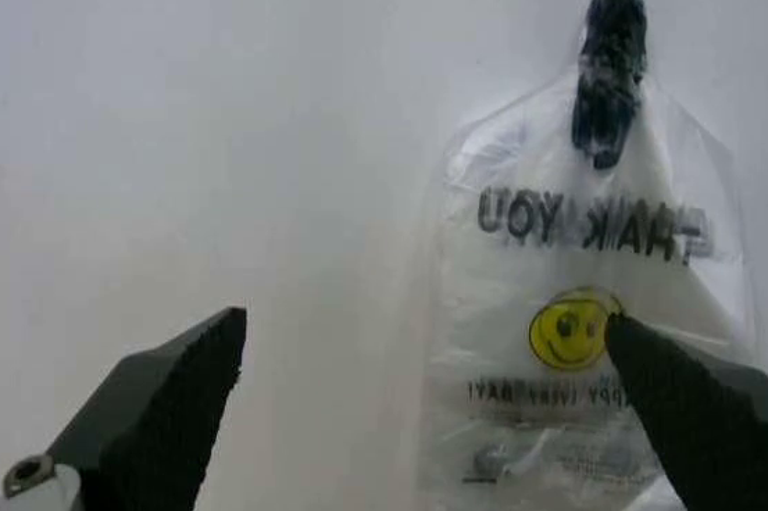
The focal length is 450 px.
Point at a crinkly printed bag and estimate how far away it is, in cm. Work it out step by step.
Position in the image: (586, 204)
Endpoints: (436, 245), (745, 267)
Span in pixels = sqrt((745 - 436)**2 + (267 - 245)**2) = 310 px
Actual span ~ 30.7 cm
Distance = focal length * actual span / span in pixels = 450 * 30.7 / 310 = 44.6 cm
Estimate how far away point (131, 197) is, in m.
0.477
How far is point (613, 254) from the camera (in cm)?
47.2
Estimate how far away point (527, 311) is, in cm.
46.2
